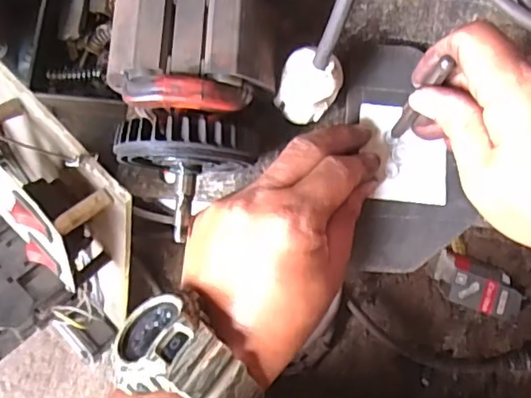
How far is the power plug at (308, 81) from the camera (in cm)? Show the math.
Endpoints: (315, 47), (286, 118)
Physical size ≈ 4.6 cm
Size in pixels = sqrt((315 - 286)^2 + (118 - 47)^2) = 77 px
Focal length ≈ 560 px
Depth = focal length * physical size / size in pixels = 560 * 4.6 / 77 = 33.5 cm
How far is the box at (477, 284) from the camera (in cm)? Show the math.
Endpoints: (429, 266), (523, 301)
Physical size ≈ 11.4 cm
Size in pixels = sqrt((523 - 429)^2 + (301 - 266)^2) = 100 px
Depth = focal length * physical size / size in pixels = 560 * 11.4 / 100 = 63.8 cm
